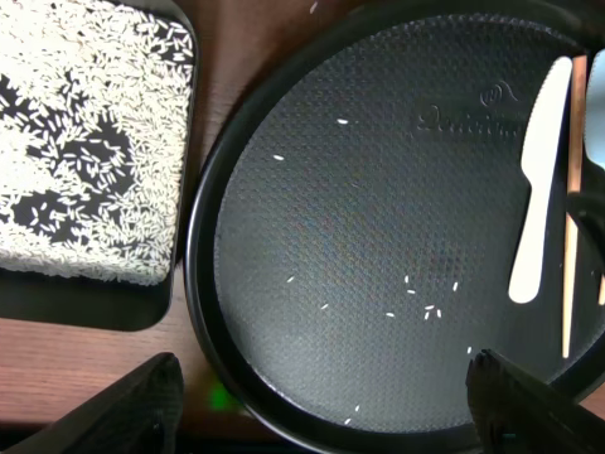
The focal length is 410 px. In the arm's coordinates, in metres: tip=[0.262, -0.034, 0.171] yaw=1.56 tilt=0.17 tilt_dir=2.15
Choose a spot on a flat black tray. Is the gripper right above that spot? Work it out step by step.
Flat black tray: pixel (180, 191)
Going straight down, the gripper lands at: (285, 182)
Error right in the picture ≈ -0.065 m
Error up in the picture ≈ -0.005 m
Picture right, in the arm's axes = (cos(yaw), sin(yaw)) = (cos(1.56), sin(1.56)) = (0.011, 1.000)
Picture up, in the arm's axes = (-sin(yaw), cos(yaw)) = (-1.000, 0.011)
Move = error right × picture right + error up × picture up = -0.065 × (0.011, 1.000) + (-0.005) × (-1.000, 0.011) = (0.004, -0.065) m
New position = tip + move = (0.262, -0.034) + (0.004, -0.065) = (0.266, -0.099) m
Length of the move = √(0.004² + (-0.065)²) = 0.065 m
Lined up (within 0.02 m)? 0.065 ≥ 0.02, so no
